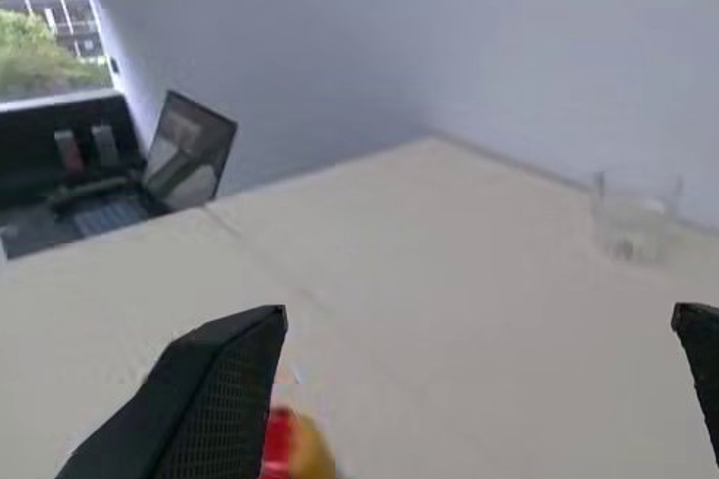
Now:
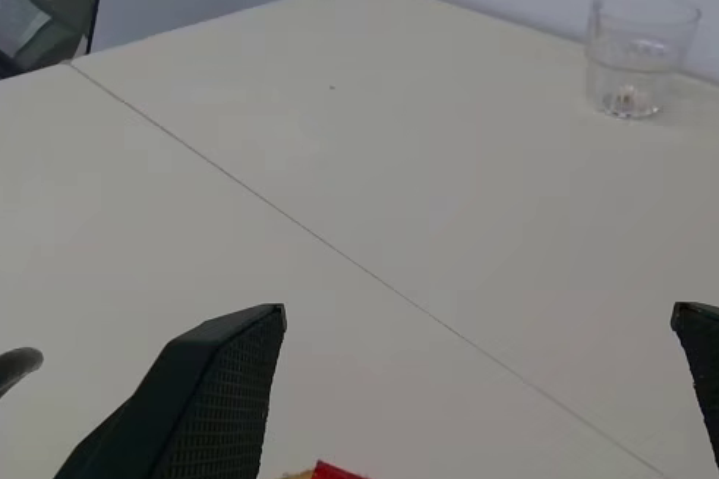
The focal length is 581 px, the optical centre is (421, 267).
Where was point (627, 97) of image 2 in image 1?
[627, 245]
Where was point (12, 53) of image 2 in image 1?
[162, 195]
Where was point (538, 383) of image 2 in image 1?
[514, 466]
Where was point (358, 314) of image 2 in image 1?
[388, 407]
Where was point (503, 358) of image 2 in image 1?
[491, 446]
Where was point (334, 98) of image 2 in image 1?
[394, 240]
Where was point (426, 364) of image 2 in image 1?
[433, 446]
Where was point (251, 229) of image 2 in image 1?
[319, 340]
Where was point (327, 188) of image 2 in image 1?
[379, 311]
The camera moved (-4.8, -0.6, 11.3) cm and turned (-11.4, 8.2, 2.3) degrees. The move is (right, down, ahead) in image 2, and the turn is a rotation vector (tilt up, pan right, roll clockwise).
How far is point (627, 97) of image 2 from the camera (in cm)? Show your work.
Match in image 1: (627, 245)
Lens distortion: small
Corrected for the turn = (627, 245) rotated by (11.4, -8.2, -2.3) degrees = (538, 123)
Parallax in x = 538 − 627 = -89 px
Pixels from centre = 538 − 421 = 117 px
Depth = (focal length × move right − pixels from centre × move ahead) / parallax = (581 × (-4.8) − 117 × 11.3) / (-89) = (-2788.8 − 1322.1) / (-89) = -4110.9 / (-89) = 46.2 cm
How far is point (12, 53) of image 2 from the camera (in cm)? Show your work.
Match in image 1: (162, 195)
Lens distortion: too large to triangulate
Estimated depth ≈ 83.2 cm
